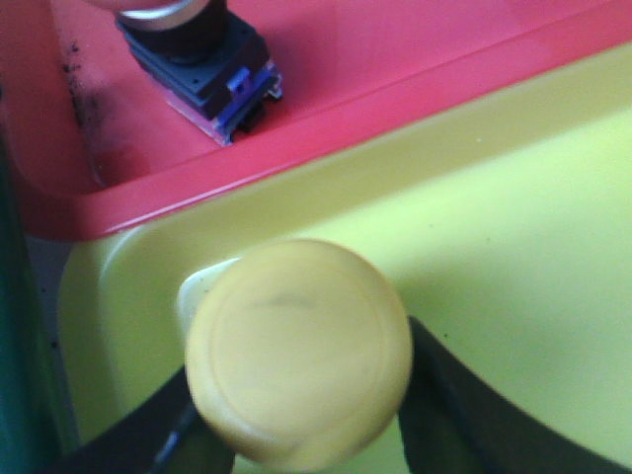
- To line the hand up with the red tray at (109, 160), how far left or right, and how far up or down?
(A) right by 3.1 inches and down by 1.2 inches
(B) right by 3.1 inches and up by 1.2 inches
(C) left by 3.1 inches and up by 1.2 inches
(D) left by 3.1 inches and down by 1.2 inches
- C
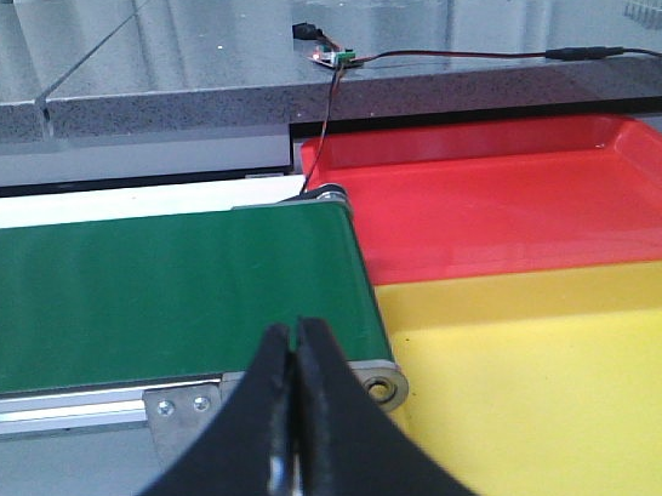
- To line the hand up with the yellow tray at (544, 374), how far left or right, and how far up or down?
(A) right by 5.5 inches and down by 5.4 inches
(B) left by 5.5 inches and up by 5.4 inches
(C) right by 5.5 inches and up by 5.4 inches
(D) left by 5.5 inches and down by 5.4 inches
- A
